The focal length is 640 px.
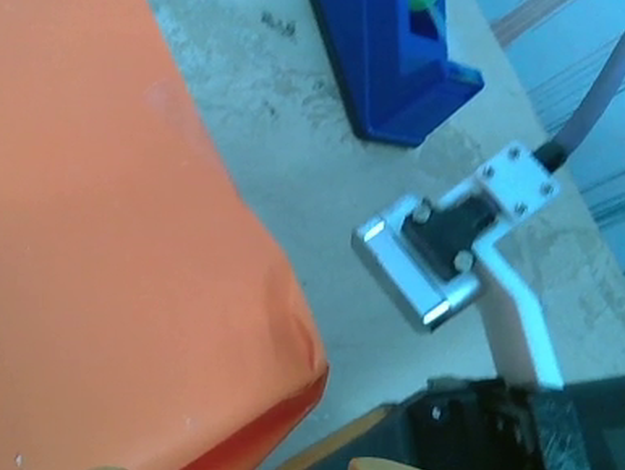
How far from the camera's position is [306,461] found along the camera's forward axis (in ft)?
0.64

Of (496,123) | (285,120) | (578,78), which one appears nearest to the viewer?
(285,120)

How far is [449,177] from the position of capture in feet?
1.58

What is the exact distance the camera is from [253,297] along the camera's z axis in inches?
7.97

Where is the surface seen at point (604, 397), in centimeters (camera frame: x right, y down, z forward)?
(8.4, 4.7, 19.2)

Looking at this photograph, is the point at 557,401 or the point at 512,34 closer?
the point at 557,401

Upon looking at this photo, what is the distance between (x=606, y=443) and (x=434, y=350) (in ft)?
0.66

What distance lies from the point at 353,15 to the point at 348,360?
22.6 centimetres

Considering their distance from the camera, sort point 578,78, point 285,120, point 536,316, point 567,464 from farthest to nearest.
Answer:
point 578,78 → point 285,120 → point 536,316 → point 567,464

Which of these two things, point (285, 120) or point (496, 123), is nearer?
point (285, 120)

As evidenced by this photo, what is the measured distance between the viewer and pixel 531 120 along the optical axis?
63.3cm

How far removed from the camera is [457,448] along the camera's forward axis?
18.7cm

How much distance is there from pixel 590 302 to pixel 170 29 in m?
0.41

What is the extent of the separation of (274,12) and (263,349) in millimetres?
282

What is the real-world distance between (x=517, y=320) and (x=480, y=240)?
2.5 centimetres

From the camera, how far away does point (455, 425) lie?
0.19m

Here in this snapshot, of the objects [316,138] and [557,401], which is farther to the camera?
[316,138]

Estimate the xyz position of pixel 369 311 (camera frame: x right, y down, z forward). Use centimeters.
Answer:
(3.1, 4.3, 35.6)

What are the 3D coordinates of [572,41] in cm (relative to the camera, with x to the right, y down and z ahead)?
(26.6, -20.0, 70.3)

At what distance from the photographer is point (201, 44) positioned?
0.35 m

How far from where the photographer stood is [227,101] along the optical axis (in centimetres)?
34.8

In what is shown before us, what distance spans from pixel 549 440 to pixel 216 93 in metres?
0.25

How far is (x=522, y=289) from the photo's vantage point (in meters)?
0.19
